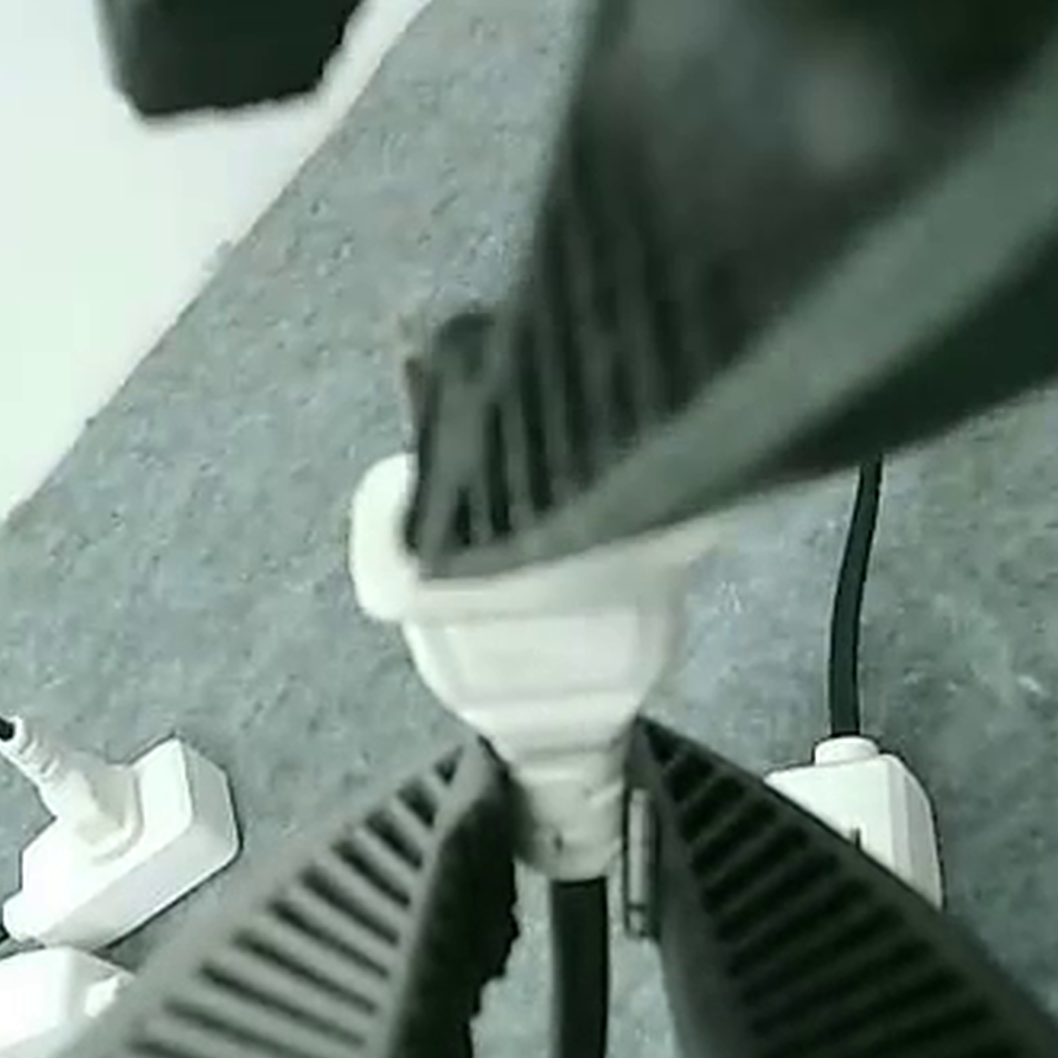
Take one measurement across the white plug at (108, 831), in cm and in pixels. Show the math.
Actual size ~ 4.7 cm
Edges: (39, 834), (234, 827)
Apparent size = sqrt((234 - 39)**2 + (834 - 827)**2) = 195 px
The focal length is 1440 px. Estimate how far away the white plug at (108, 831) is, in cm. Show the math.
Distance from the camera = focal length * actual size / apparent size = 1440 * 4.7 / 195 = 34.7 cm
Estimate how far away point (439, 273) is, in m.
0.439
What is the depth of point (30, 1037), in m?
0.303
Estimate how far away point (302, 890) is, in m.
0.100
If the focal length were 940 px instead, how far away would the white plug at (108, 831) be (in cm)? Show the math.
Distance from the camera = focal length * actual size / apparent size = 940 * 4.7 / 195 = 22.7 cm
